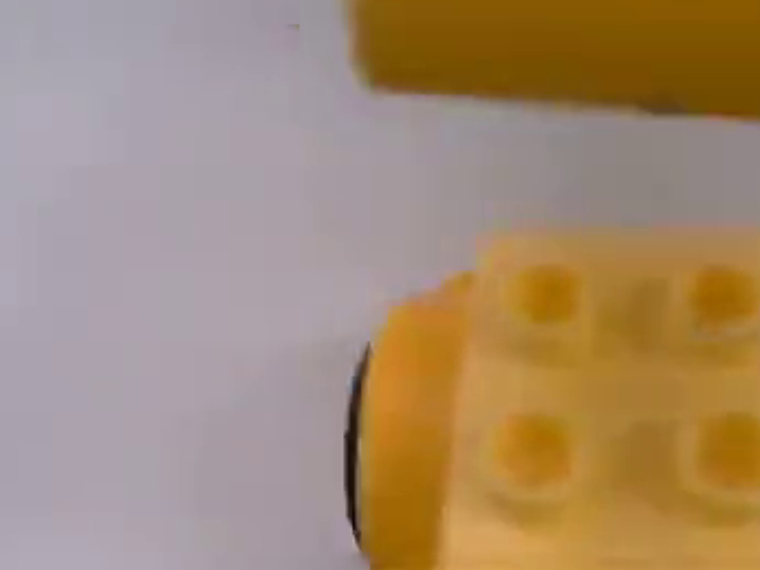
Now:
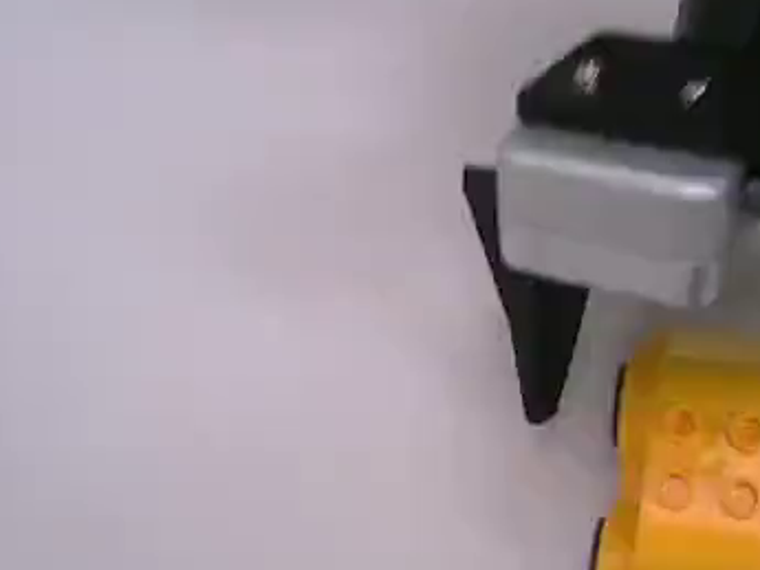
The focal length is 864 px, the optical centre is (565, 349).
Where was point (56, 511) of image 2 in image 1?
out of view
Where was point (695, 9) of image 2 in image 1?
moved
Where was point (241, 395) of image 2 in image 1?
out of view
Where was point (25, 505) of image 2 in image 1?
out of view
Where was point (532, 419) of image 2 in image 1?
moved
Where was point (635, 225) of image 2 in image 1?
moved
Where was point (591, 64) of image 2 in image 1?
moved
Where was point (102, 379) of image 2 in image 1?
out of view
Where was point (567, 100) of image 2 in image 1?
moved
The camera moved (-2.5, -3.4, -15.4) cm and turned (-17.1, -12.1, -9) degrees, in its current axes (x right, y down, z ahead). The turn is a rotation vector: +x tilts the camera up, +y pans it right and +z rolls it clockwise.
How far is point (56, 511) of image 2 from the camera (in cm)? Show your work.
Match in image 1: out of view, so can't triangulate
Estimated depth ≈ 29.0 cm
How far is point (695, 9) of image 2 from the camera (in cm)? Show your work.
Match in image 1: it moved, so can't triangulate
Estimated depth ≈ 19.6 cm
